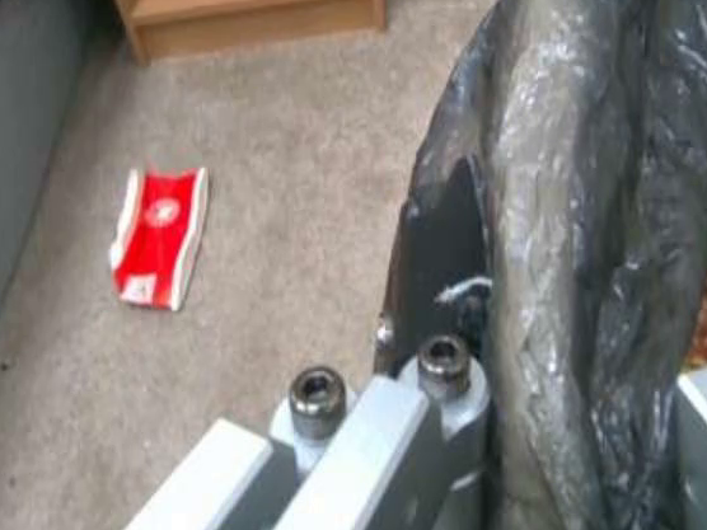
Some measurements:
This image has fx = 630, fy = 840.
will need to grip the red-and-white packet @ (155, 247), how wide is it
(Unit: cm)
10.3cm
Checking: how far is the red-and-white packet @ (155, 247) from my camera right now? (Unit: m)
0.732m
